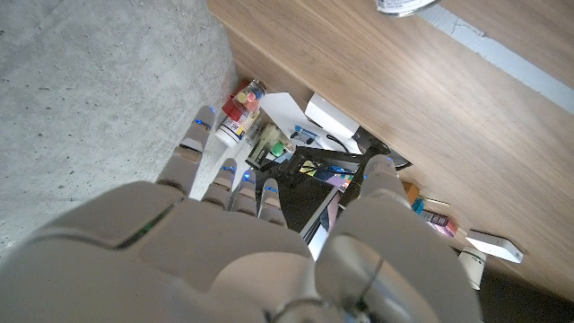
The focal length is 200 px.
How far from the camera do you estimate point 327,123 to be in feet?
1.749

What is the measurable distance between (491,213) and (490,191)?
0.094m

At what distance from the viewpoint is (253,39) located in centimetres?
45.1

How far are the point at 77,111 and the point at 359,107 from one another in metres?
0.531

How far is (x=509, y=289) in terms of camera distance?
0.691m

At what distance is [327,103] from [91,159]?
1.810ft

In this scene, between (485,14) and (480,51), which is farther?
(480,51)

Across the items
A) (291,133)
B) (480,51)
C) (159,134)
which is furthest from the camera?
(291,133)

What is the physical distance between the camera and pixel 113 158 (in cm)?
48.9

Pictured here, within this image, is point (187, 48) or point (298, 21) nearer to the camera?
point (298, 21)

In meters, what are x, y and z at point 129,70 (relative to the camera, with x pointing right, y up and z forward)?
(-0.307, 0.177, 0.398)

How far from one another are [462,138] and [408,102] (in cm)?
10.1

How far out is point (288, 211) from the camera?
0.748 meters

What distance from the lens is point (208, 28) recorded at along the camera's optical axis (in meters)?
0.511

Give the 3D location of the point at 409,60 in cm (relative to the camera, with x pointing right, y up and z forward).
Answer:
(17.4, 13.5, 27.4)

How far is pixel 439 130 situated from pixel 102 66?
0.594m

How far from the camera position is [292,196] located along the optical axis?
78.5 cm

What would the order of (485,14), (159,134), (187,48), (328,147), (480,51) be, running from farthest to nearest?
(328,147) > (159,134) > (187,48) > (480,51) > (485,14)

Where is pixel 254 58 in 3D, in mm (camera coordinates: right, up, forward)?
(-86, 296, 591)

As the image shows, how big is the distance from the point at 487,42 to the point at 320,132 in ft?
1.644

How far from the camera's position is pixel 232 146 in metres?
0.927

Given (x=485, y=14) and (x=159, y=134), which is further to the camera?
(x=159, y=134)

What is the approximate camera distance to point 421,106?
12.60 inches
